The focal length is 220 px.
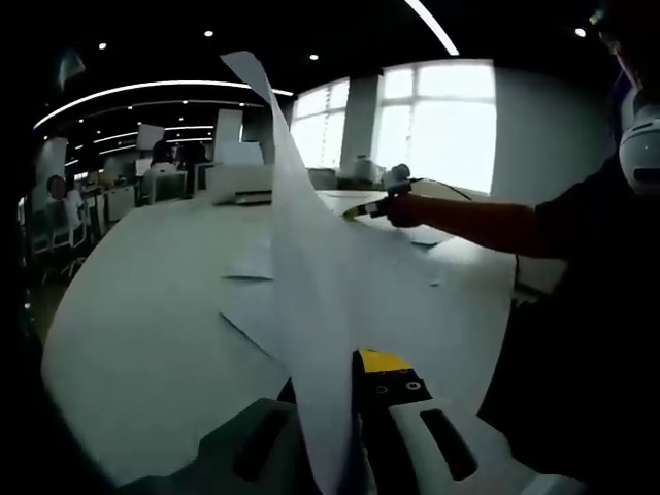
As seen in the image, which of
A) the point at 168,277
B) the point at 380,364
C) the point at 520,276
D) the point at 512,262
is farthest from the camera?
the point at 520,276

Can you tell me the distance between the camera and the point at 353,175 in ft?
8.765

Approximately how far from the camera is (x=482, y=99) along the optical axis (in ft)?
5.753

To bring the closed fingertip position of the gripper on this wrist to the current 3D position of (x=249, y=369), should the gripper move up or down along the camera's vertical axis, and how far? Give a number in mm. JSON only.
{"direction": "down", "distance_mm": 38}

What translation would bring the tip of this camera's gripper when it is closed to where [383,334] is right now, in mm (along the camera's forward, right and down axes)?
(61, 35, 28)

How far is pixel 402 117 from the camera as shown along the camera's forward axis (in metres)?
2.589

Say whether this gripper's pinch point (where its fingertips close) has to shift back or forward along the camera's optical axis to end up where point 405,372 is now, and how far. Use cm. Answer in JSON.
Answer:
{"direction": "back", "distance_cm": 4.4}

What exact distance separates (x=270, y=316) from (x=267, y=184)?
0.783m

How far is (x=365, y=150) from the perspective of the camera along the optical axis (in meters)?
3.060

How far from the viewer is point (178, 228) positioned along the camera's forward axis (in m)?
0.408

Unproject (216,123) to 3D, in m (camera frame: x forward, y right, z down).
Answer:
(4.218, -3.444, -3.271)

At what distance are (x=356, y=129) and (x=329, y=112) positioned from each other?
0.882 metres

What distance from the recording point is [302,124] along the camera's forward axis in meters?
4.068

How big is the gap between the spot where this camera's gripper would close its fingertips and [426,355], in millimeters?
89

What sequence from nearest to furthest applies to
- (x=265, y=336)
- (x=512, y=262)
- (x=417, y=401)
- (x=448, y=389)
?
(x=417, y=401), (x=448, y=389), (x=265, y=336), (x=512, y=262)

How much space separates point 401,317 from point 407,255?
0.193m

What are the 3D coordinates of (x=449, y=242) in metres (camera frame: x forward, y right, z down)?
(0.503, 0.254, -0.013)

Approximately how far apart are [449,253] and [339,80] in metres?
4.087

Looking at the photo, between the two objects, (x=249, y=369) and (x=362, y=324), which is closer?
(x=249, y=369)

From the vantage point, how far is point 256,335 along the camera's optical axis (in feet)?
0.535

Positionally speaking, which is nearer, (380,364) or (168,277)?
(380,364)

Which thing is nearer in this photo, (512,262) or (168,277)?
(168,277)

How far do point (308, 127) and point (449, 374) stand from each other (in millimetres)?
4695

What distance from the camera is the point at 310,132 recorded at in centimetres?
393.2

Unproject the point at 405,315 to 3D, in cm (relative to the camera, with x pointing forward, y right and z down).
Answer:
(21.6, 6.1, 7.0)

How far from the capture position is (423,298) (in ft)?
0.821

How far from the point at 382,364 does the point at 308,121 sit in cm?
475.9
